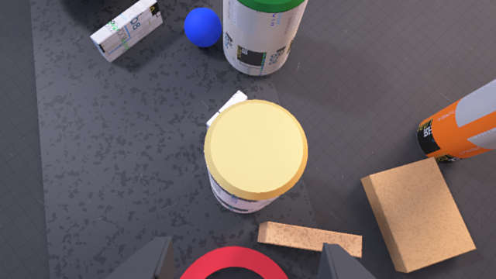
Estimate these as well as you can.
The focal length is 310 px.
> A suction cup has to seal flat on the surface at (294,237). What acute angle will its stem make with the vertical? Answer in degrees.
0
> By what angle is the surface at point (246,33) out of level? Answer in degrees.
90
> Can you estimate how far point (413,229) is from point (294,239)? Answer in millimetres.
126
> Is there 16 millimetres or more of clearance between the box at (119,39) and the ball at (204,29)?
Yes.
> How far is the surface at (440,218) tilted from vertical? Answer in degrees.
90
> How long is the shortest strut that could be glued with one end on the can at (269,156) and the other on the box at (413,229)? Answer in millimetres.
87
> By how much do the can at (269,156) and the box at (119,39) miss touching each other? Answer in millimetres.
158
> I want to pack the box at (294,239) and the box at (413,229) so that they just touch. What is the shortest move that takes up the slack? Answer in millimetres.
43
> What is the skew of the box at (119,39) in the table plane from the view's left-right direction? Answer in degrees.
47
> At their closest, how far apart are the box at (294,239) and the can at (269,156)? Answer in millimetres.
12
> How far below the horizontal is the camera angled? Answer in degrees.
72
